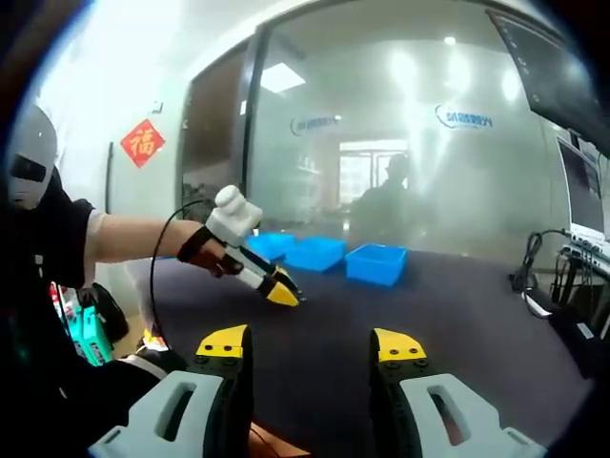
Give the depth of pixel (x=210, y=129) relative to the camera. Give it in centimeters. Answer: Maybe 121.6 centimeters.
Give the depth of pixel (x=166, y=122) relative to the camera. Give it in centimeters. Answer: Maybe 120.3 centimeters.
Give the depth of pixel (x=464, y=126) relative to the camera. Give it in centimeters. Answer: Maybe 51.4 centimeters.
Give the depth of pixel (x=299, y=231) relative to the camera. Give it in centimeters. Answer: Maybe 92.6 centimeters.
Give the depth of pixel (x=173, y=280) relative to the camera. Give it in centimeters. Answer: Maybe 37.3 centimeters.
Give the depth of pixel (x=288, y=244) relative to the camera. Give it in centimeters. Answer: Maybe 63.7 centimeters.
